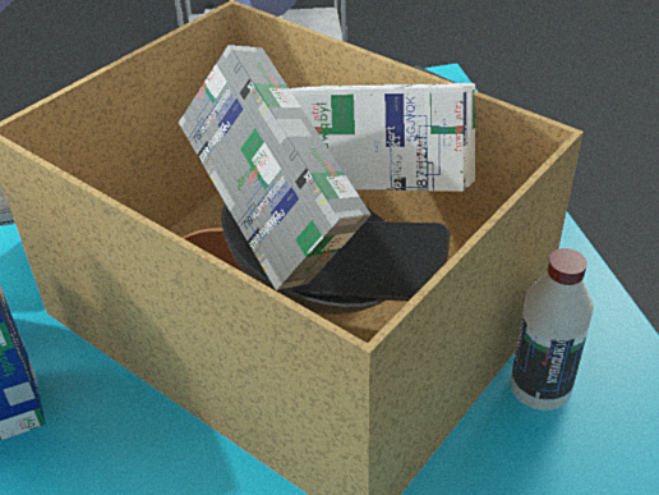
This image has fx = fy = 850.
**Guess how far the surface at (121, 288) is from the lens. Report lengths in centimetres. Round it.**
72

**Tell me how far it is between the surface at (210, 324) and the bottle at (552, 333). Report lengths in centimetres. Round it.**
28

**Which would the camera see as farther away: the surface at (618, 140) or the surface at (422, 406)?**
surface at (618, 140)

**The surface at (210, 324) and the surface at (487, 125): which is further from the camera?**
surface at (487, 125)

**Find the distance between the bottle at (552, 333) and the camera. Report lengths in centimetres. Round it.**
70

**The surface at (4, 375) — depth, in centimetres? Round it.**
71

**Where along the depth axis is the surface at (397, 225), counting from the camera, in centimetres? Round it.**
71

